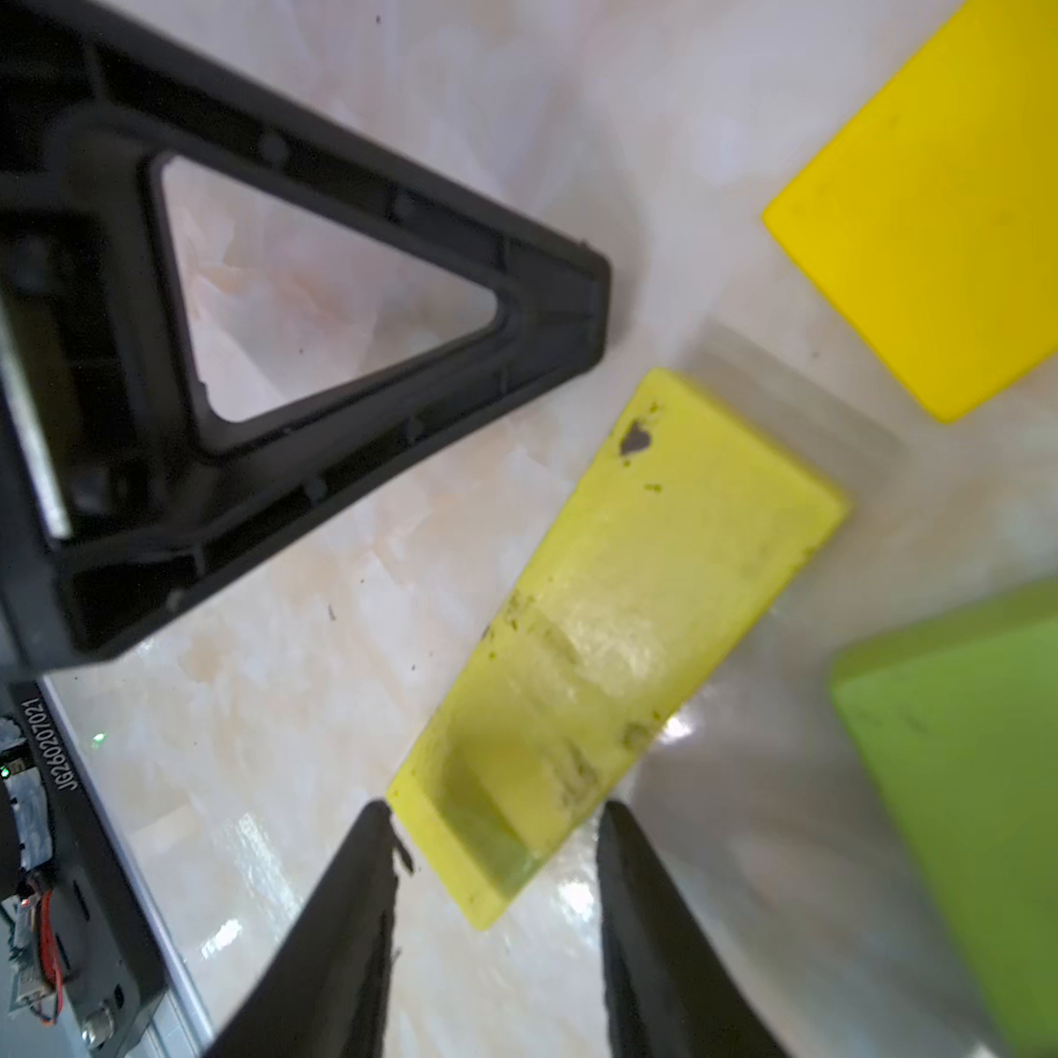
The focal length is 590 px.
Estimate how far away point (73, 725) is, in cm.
22.7
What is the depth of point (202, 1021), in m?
0.191
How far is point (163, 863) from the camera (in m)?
0.196
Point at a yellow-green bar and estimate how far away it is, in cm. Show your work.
Position in the image: (639, 622)
Endpoints: (514, 587), (670, 720)
Span in the image = √((670 − 514)² + (720 − 587)²) = 205 px
Real span ≈ 2.7 cm
Depth = focal length × real span / span in the image = 590 × 2.7 / 205 = 7.8 cm
